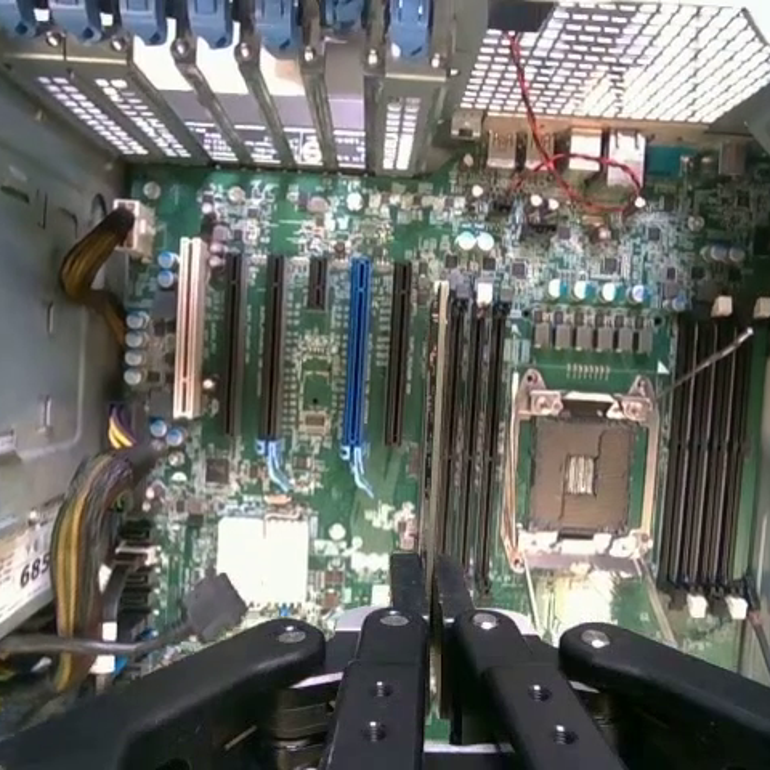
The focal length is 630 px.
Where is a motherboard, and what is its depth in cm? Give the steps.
Position in the image: (432, 364)
Opposite edges: (126, 367), (758, 410)
Apparent span = sqrt((758 - 126)**2 + (410 - 367)**2) = 633 px
True span ~ 31.8 cm
Distance from the camera = focal length * true span / apparent span = 630 * 31.8 / 633 = 31.6 cm
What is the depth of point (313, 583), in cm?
31.7
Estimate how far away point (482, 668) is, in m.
0.093
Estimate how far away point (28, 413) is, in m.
0.242
